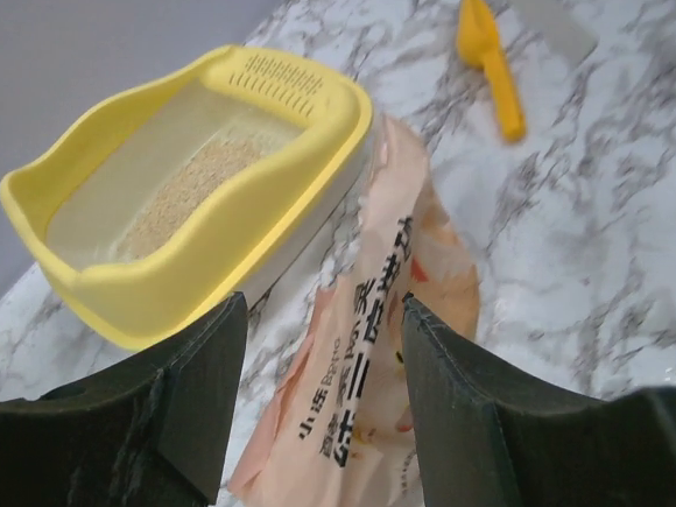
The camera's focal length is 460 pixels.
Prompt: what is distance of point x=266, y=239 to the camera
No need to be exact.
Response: 42 cm, roughly.

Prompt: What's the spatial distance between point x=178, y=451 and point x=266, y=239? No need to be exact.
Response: Just about 34 cm.

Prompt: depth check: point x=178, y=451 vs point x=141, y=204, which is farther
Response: Point x=141, y=204, by depth.

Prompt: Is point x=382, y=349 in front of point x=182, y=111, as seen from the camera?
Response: Yes

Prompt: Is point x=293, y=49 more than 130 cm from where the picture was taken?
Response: No

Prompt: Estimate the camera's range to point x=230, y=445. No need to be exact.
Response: Maybe 43 cm.

